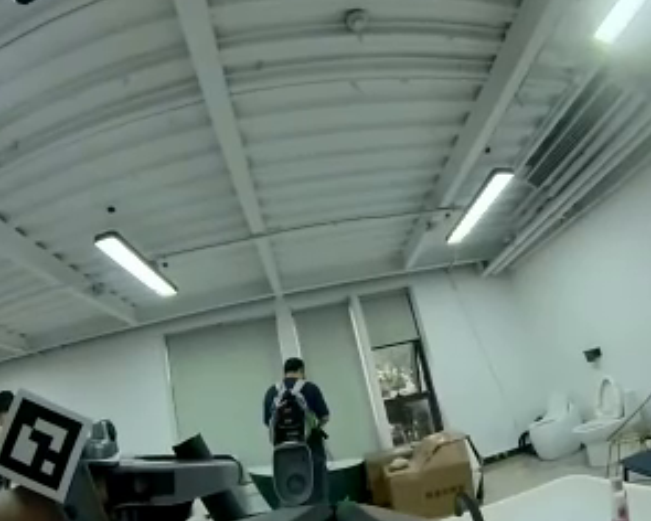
### What's the z-distance of the spot at pixel (215, 91) from the camera (meters)? Just the number.
1.67

### What's the z-distance of the spot at pixel (208, 358) from the camera (meters)? Just the number.
3.90

### What's the z-distance of the spot at pixel (173, 82) from the camera (meters)? Just the number.
1.69

### What's the z-distance of the spot at pixel (407, 173) from the camera (meters)? Just the number.
2.81

### What's the z-distance of the spot at pixel (166, 109) from the camera (meters)? Just the number.
1.81

### What's the z-distance of the spot at pixel (532, 157) from the camera (meters)? Just the number.
2.66

